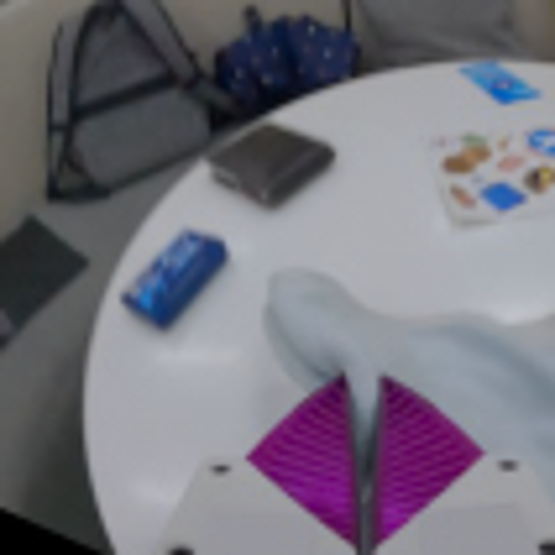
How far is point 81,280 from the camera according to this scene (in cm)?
80.2

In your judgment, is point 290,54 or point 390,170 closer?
point 390,170

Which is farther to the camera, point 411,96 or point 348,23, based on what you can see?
point 348,23

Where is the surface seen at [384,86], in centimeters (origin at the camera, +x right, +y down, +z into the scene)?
(14.4, -26.4, 58.3)

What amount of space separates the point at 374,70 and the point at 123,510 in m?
1.151

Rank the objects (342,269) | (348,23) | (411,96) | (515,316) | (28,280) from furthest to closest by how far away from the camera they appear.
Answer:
(348,23) > (28,280) > (411,96) > (342,269) > (515,316)

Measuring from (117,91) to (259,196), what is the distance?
71.1 cm

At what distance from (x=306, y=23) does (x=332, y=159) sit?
0.731 m

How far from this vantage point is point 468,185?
0.409 metres

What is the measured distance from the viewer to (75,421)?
62.3cm

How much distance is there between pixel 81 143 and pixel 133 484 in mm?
874

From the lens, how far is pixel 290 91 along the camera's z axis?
3.420 ft

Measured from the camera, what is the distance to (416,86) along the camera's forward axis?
0.567 metres

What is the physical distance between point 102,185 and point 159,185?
0.469ft

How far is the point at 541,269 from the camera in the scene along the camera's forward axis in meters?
0.323

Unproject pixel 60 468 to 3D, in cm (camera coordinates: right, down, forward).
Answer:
(-33.6, 29.2, 57.8)

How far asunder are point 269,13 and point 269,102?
294 millimetres

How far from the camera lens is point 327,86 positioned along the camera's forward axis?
3.437ft

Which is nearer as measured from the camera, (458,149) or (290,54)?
(458,149)

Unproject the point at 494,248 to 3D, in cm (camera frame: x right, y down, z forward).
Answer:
(17.9, -2.1, 35.0)

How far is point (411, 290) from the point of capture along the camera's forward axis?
1.128ft

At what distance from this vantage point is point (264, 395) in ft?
1.021

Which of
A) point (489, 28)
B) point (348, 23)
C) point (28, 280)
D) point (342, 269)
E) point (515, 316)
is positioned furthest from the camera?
point (348, 23)
